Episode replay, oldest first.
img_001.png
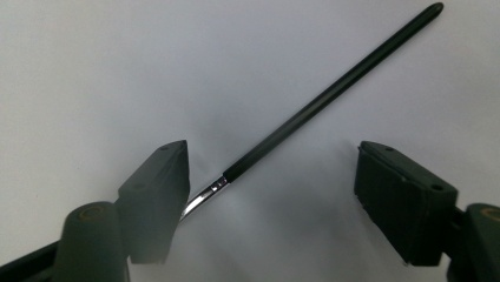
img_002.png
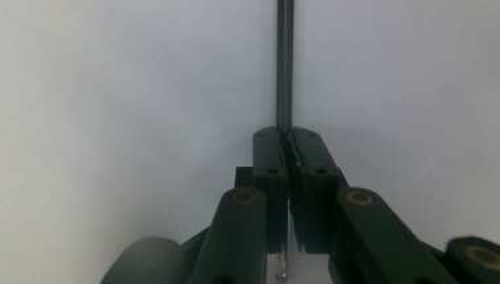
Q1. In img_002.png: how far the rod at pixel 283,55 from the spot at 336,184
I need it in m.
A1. Straight line: 0.055 metres.

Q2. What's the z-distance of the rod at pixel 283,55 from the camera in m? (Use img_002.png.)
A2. 0.105 metres from the camera.

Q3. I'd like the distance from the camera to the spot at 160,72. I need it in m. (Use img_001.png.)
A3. 0.121 metres or so.

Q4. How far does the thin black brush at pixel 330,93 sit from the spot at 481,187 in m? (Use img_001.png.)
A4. About 0.073 metres, straight-line.

